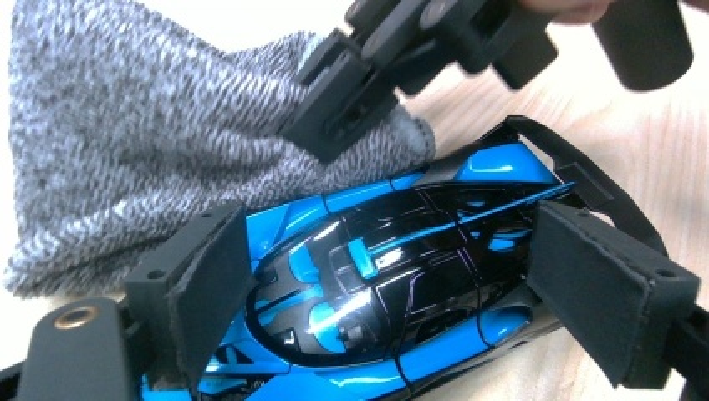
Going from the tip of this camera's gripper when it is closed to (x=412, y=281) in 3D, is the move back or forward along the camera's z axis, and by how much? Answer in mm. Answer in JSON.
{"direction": "back", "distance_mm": 21}

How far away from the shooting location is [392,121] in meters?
0.125

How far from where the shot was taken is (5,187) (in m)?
0.141

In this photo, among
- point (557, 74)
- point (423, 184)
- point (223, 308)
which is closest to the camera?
point (223, 308)

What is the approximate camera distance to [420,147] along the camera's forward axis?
12.8 centimetres

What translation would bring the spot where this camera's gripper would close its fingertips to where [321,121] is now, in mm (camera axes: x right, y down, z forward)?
(-20, -33, 3)

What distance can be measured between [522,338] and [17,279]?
5.83 inches

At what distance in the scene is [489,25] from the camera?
88 millimetres

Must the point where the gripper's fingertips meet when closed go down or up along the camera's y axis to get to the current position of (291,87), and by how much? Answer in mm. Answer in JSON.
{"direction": "up", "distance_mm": 45}

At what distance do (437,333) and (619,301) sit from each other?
0.043 metres

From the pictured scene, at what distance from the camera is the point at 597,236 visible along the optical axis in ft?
0.225

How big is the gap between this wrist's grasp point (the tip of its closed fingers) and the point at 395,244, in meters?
0.018

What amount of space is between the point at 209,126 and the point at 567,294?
0.343 feet

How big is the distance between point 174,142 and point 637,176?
0.643ft

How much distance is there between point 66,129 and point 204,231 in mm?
71

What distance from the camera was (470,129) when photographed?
0.179 m

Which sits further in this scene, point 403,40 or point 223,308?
point 403,40

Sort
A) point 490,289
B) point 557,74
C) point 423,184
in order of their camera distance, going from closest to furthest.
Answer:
point 490,289 < point 423,184 < point 557,74

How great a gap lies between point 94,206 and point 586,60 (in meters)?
0.270

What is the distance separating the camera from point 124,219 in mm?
109

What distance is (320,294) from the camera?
0.320 feet

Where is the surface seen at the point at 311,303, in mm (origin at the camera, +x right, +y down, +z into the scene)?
(-11, 27, 96)

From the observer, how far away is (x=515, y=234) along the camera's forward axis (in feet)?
0.353

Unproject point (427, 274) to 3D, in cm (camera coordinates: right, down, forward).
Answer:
(1.9, 1.9, 9.3)

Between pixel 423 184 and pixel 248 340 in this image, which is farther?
pixel 423 184

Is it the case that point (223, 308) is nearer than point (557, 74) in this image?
Yes

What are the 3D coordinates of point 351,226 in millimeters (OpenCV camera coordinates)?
(-1, 7, 104)
